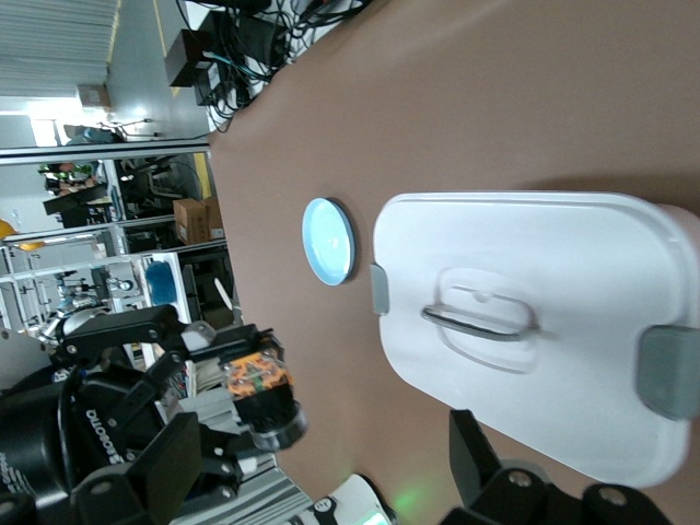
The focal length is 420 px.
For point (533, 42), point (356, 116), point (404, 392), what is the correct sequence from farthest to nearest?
point (404, 392) > point (356, 116) > point (533, 42)

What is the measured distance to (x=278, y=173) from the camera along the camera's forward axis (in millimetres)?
1039

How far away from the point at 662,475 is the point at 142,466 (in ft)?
1.180

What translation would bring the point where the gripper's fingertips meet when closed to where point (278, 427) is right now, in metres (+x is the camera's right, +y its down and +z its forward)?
(-0.033, 0.036, 0.085)

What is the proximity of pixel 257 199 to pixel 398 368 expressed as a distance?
78.3 centimetres

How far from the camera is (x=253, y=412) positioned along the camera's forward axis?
251 millimetres

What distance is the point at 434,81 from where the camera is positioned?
58.7 cm

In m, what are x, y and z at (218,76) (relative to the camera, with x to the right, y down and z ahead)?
(-0.369, -0.517, 1.156)

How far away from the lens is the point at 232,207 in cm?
135.0

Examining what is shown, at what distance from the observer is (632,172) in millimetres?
412

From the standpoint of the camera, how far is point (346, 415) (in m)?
1.003

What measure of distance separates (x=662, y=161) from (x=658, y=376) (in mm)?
218

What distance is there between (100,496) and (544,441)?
0.377 meters

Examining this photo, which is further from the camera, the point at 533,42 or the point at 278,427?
the point at 533,42

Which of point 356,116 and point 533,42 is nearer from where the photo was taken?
point 533,42

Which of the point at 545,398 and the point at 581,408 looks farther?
the point at 545,398

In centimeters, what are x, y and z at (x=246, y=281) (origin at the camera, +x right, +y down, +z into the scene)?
(-34.5, 5.7, 138.3)

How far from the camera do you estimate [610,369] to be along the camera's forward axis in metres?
0.314

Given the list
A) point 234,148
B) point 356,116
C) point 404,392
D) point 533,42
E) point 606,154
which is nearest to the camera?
point 606,154

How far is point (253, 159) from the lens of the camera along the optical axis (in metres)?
1.146

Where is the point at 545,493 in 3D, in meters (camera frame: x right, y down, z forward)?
(0.046, 0.054, 0.099)

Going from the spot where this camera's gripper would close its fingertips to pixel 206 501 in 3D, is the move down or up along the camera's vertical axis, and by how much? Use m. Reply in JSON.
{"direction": "down", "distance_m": 0.094}

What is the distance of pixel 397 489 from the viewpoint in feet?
2.904

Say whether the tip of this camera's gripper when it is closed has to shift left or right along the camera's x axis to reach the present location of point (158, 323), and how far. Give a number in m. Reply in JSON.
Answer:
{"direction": "left", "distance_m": 0.109}

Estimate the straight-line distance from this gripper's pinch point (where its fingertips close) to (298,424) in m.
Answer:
0.099

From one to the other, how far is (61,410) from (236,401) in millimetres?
105

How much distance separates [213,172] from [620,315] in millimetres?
1354
